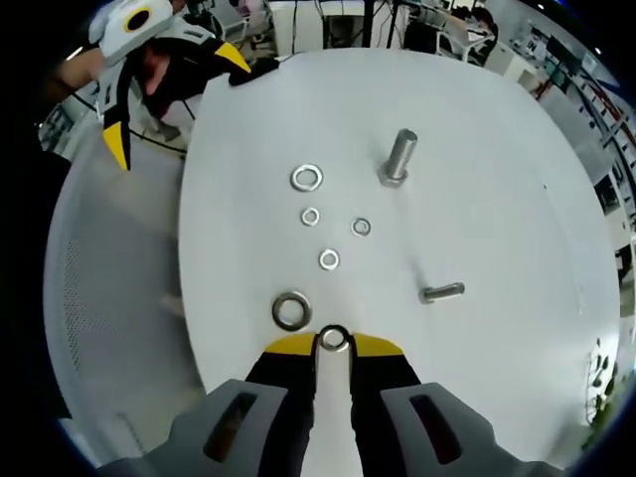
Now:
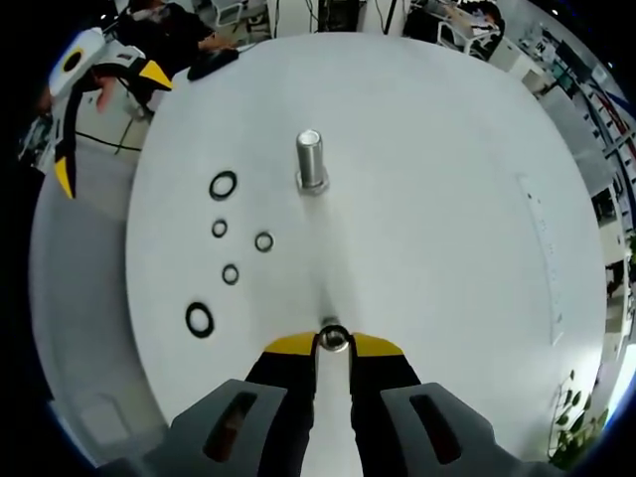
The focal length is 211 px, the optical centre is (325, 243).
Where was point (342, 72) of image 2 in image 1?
[383, 84]
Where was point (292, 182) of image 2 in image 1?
[374, 175]
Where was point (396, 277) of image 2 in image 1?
[468, 252]
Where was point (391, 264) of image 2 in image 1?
[463, 242]
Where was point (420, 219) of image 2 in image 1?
[475, 205]
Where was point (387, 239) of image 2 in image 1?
[456, 222]
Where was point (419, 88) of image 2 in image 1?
[447, 99]
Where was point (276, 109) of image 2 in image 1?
[337, 114]
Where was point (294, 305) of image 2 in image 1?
[395, 283]
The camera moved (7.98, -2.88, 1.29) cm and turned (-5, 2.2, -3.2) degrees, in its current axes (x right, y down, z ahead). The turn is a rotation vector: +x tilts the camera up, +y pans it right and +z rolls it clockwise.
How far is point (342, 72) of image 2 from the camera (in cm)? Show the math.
In image 1: (383, 84)
Lens distortion: too large to triangulate
Depth ≈ 24.8 cm
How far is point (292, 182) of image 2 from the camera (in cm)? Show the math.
In image 1: (374, 175)
Lens distortion: small
With the camera's turn undone = (374, 175) rotated by (5, -2.2, 3.2) degrees = (371, 157)
Disparity in x = 371 - 292 = 79 px
Pixels from centre = 371 - 325 = 46 px
Depth = (focal length * move right - pixels from centre * move ahead) / disparity = (211 * 7.98 - 46 * 1.29) / 79 = (1683.78 - 59.34) / 79 = 1624.44 / 79 = 20.6 cm
